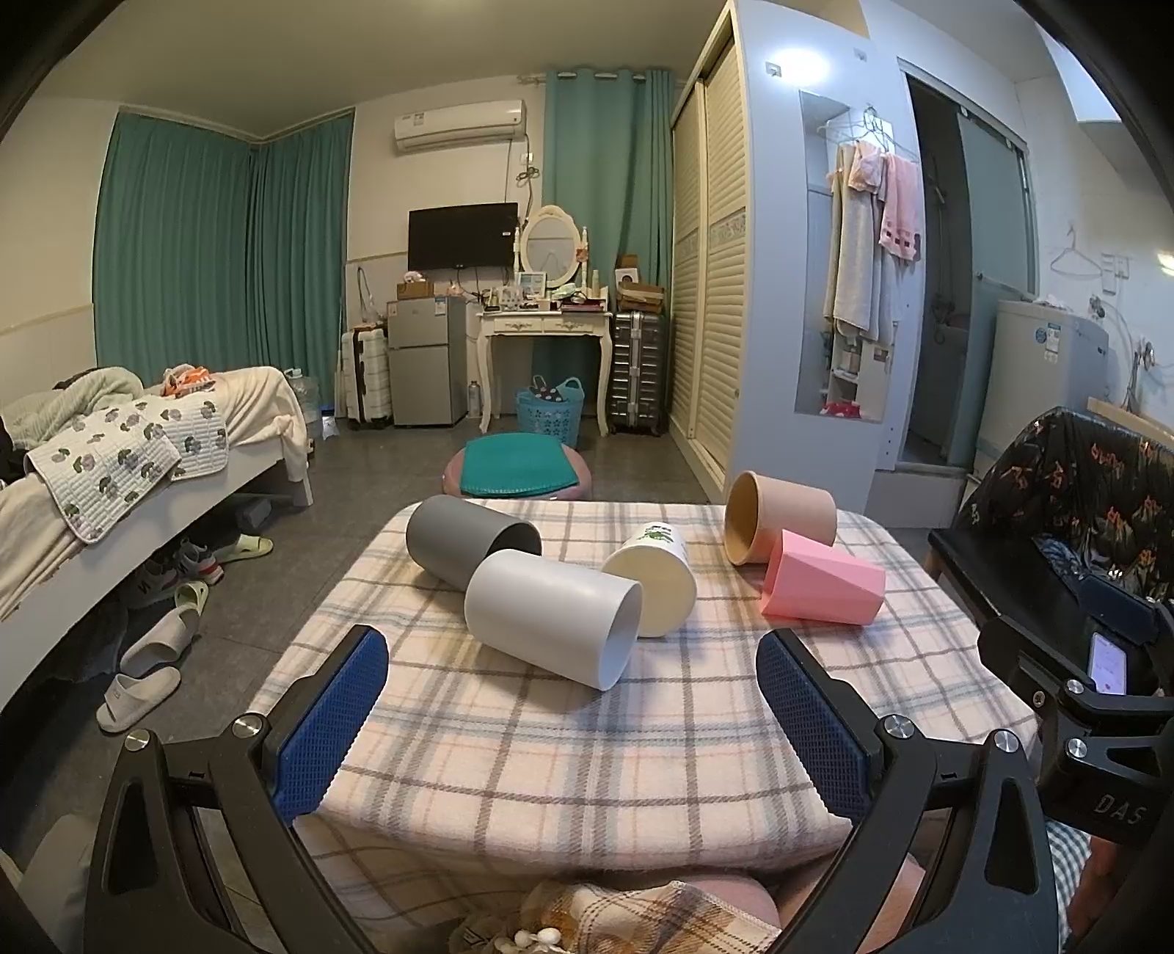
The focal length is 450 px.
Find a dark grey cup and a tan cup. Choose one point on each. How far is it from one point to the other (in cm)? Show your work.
Dark grey cup: at (470, 541), depth ≈ 32.8 cm
Tan cup: at (778, 516), depth ≈ 35.8 cm
Offset across the image ≈ 25.2 cm
Depth offset = 35.8 - 32.8 = 3.0 cm
Total distance = sqrt(offset across the image^2 + depth offset^2) = sqrt(25.2^2 + 3.0^2) = 25.4 cm
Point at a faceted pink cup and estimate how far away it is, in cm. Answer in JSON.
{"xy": [822, 580], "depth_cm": 29.9}
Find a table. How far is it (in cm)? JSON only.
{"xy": [588, 742], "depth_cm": 23.4}
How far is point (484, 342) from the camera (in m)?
2.459
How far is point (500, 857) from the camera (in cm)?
17.1
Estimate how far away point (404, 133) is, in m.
2.090
